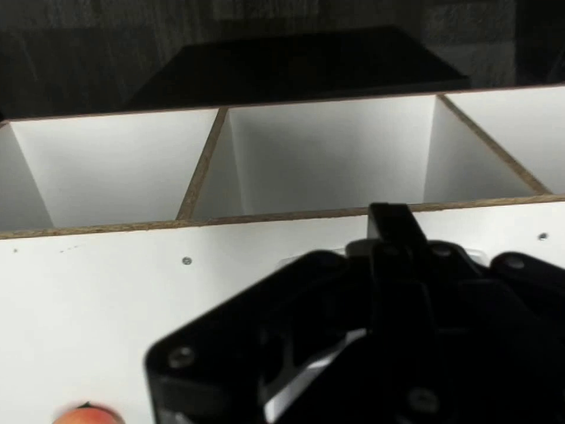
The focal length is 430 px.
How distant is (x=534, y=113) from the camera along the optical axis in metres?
0.601

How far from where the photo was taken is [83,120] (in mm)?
620

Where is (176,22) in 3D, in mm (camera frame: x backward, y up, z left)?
(-1019, 440, 243)

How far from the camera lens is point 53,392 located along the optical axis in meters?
0.452

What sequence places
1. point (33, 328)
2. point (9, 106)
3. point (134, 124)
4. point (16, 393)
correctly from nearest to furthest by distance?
1. point (33, 328)
2. point (16, 393)
3. point (134, 124)
4. point (9, 106)

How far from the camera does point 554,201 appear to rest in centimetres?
33.6

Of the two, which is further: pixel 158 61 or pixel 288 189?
pixel 158 61

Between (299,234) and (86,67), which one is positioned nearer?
(299,234)

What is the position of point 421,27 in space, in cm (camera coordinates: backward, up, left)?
(-99.8, 43.4, -32.6)

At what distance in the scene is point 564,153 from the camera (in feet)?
2.074

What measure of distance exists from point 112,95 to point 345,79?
2.299 ft

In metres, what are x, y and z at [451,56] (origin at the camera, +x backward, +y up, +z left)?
(-1.029, 0.379, -0.412)

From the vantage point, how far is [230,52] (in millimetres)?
908

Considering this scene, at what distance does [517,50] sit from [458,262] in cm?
109.7

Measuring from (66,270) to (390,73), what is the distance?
520 millimetres

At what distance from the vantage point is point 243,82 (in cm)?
69.9

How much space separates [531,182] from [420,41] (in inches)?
30.29

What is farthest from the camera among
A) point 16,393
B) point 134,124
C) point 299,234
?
point 134,124

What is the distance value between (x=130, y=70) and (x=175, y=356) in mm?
1120

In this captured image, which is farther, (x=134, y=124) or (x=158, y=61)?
(x=158, y=61)

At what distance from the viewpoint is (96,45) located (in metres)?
1.056

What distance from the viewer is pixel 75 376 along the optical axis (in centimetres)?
44.0

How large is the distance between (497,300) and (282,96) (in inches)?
22.04
